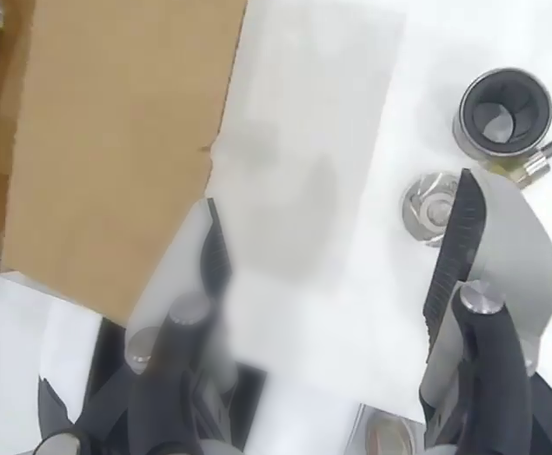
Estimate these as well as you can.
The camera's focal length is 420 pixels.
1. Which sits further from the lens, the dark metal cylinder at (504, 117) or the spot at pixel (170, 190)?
The dark metal cylinder at (504, 117) is further away.
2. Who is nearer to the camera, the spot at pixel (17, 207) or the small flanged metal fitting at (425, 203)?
The spot at pixel (17, 207).
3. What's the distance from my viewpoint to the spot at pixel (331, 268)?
It's roughly 34.7 centimetres from the lens.
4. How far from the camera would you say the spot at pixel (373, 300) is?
Maybe 33.7 centimetres.
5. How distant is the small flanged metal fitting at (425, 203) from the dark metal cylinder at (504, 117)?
Close to 8.4 centimetres.
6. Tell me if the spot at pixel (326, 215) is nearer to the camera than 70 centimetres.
yes
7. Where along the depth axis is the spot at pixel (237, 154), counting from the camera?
About 36.1 centimetres from the camera.
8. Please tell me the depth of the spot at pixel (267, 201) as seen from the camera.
Around 35.9 centimetres.
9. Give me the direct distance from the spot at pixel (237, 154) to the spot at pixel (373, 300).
My estimate is 16.4 centimetres.
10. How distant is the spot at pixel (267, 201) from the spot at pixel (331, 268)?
I'd say 7.6 centimetres.
